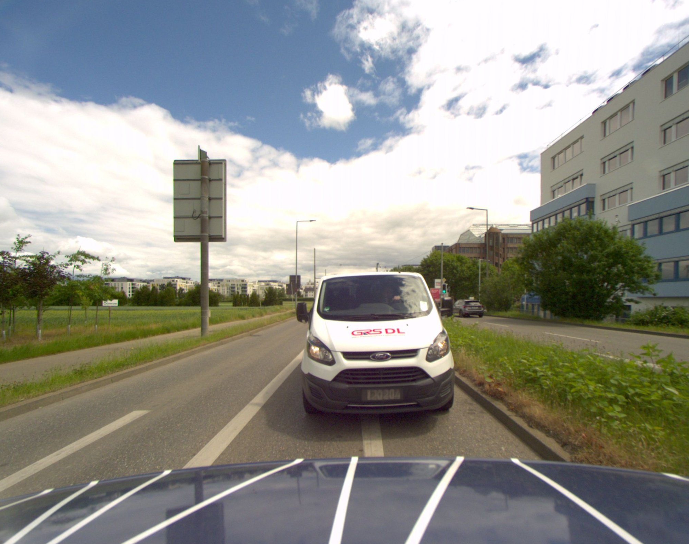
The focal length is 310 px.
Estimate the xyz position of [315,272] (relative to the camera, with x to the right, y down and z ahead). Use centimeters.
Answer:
(-541, 24, 5878)

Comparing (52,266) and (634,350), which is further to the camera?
(52,266)

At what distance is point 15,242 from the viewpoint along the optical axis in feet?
67.0

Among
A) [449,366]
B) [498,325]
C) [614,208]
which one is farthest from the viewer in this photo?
[614,208]

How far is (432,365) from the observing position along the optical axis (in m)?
3.40

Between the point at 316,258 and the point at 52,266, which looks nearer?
the point at 52,266

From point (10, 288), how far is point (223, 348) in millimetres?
15545

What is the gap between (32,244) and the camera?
68.5 feet

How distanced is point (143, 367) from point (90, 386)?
4.97ft

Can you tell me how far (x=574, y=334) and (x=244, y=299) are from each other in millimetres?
76287

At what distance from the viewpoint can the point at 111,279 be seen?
20.0 m

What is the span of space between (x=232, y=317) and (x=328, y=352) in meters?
32.3

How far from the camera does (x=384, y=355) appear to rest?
10.8ft

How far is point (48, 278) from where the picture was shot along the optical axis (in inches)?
693

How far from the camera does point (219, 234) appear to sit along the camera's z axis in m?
13.4

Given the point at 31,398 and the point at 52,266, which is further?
the point at 52,266

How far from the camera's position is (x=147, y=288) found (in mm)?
72601

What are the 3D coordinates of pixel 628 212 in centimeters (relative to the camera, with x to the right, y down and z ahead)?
(2576, -528, 2792)

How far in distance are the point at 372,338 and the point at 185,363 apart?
6.90m

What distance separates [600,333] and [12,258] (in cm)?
2995

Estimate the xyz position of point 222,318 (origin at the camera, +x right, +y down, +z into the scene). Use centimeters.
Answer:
(-1177, 457, 3021)

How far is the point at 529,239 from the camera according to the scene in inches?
746

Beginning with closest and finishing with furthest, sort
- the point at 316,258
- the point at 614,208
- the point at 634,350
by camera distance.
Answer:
the point at 634,350 → the point at 614,208 → the point at 316,258
